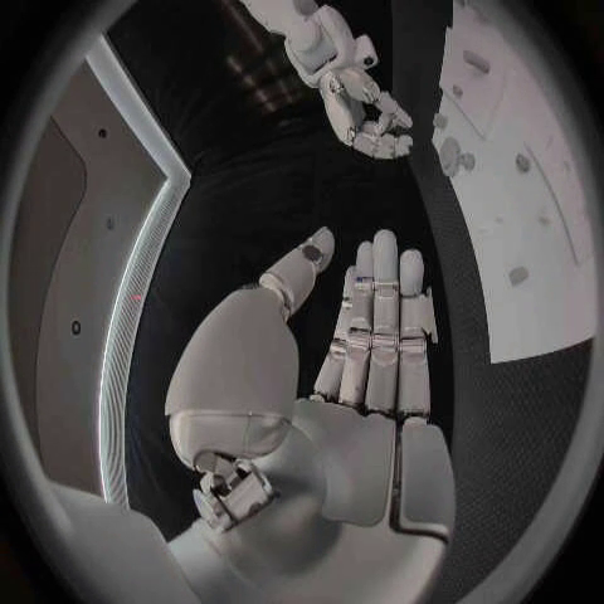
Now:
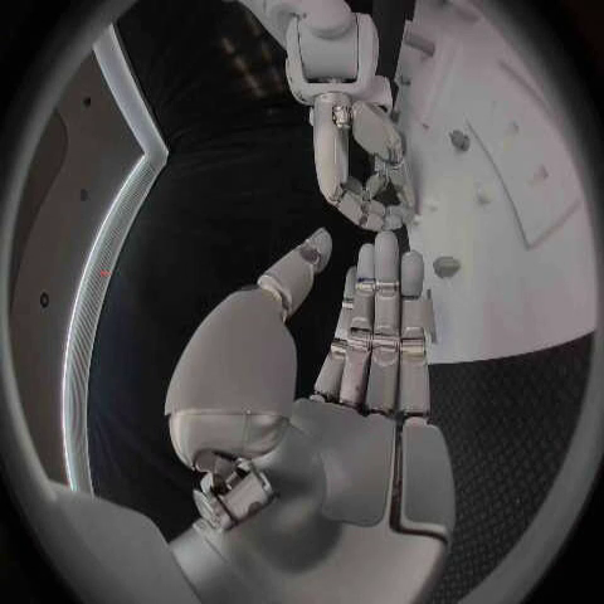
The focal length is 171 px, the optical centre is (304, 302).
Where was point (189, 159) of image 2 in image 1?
[212, 179]
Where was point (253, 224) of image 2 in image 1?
[288, 237]
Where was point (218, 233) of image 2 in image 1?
[252, 250]
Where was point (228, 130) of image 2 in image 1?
[248, 145]
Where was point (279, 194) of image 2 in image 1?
[311, 204]
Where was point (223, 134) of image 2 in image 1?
[244, 150]
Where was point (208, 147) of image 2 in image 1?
[230, 165]
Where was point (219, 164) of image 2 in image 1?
[244, 180]
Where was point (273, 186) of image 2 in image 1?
[304, 197]
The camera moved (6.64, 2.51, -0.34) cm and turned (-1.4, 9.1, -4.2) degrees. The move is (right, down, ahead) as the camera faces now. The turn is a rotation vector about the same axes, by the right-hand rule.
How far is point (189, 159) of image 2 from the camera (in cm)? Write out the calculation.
Match in image 1: (212, 179)
Lens distortion: too large to triangulate
Depth by eye ≈ 104.4 cm
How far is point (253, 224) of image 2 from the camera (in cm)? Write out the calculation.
Match in image 1: (288, 237)
Lens distortion: too large to triangulate
Depth by eye ≈ 80.0 cm
